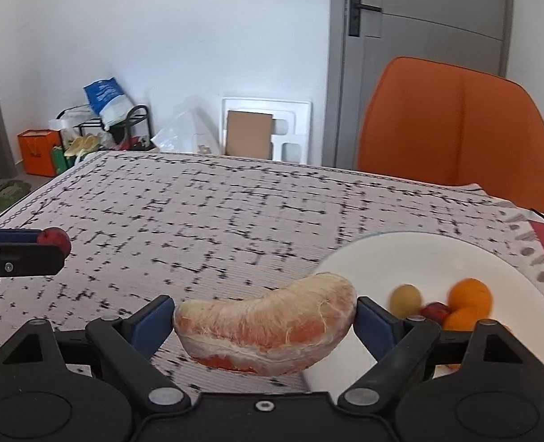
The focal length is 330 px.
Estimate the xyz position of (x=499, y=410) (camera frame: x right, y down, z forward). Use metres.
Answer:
(0.043, 0.035, 0.044)

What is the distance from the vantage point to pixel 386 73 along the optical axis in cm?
59.3

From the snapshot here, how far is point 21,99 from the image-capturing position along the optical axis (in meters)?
1.947

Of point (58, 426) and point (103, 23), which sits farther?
point (103, 23)

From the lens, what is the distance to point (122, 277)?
26.5cm

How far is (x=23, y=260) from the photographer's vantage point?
0.456 feet

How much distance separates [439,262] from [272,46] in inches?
59.37

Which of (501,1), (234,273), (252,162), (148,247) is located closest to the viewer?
(234,273)

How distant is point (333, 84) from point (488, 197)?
4.110 feet

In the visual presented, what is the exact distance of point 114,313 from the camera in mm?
237

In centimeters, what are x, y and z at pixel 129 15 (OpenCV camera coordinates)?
(-79.9, -116.8, 150.6)

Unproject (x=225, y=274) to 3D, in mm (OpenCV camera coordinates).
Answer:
(-39, 44, 275)

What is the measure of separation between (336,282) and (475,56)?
64.46 inches

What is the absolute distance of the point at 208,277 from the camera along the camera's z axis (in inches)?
10.71

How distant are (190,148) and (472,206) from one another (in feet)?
4.587

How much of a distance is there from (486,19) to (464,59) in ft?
0.827

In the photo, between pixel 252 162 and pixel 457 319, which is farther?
pixel 252 162

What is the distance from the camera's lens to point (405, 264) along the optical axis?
0.255 m

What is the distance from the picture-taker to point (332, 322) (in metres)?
0.122

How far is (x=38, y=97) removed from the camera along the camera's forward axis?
6.264 feet

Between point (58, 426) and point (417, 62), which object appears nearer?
point (58, 426)

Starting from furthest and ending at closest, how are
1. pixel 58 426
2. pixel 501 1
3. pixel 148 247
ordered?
1. pixel 501 1
2. pixel 148 247
3. pixel 58 426

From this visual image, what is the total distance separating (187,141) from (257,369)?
62.55 inches
